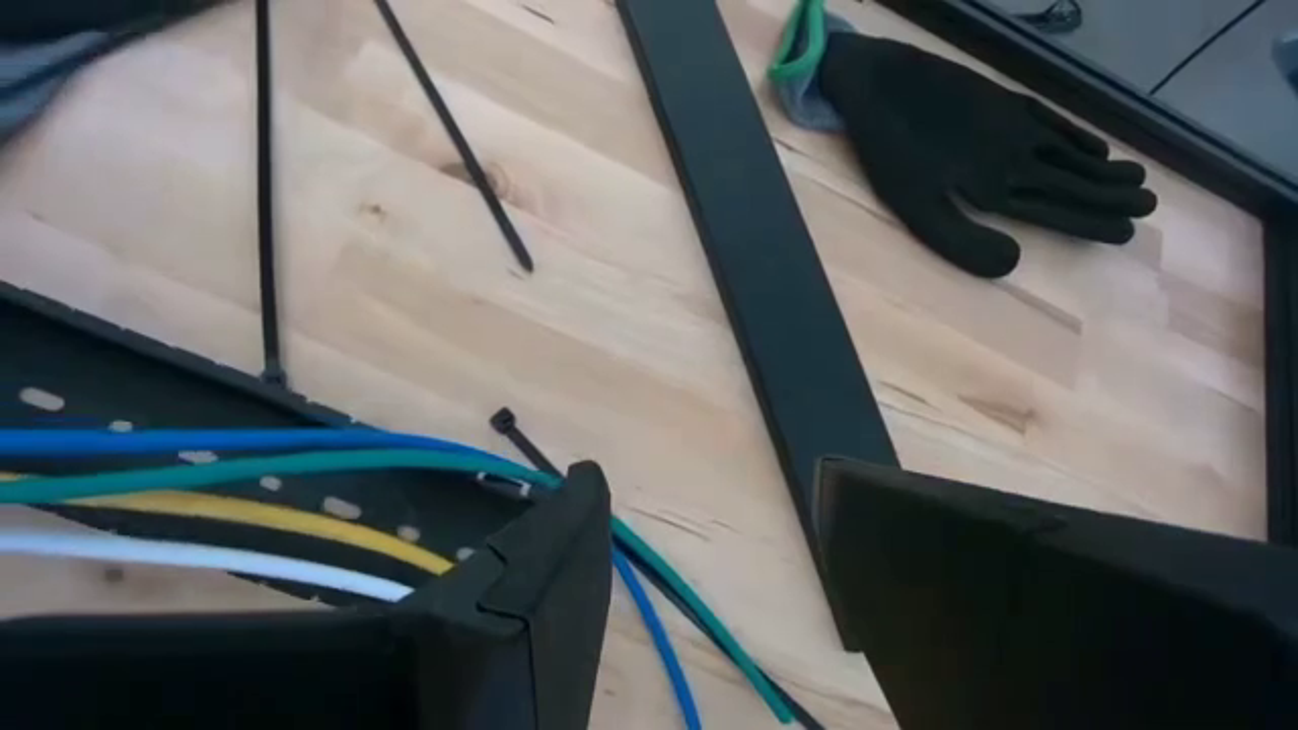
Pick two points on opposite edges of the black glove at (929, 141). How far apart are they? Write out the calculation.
Real span ≈ 17.2 cm
Edge pixels: (820, 74), (1088, 239)
Span in pixels = sqrt((1088 - 820)^2 + (239 - 74)^2) = 315 px
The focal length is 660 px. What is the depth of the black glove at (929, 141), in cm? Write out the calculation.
Distance from the camera = focal length * real span / span in pixels = 660 * 17.2 / 315 = 36.0 cm
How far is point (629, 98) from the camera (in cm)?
31.4
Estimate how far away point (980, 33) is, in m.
0.38
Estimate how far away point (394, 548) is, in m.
0.23
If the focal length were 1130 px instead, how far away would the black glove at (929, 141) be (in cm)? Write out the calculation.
Distance from the camera = focal length * real span / span in pixels = 1130 * 17.2 / 315 = 61.7 cm
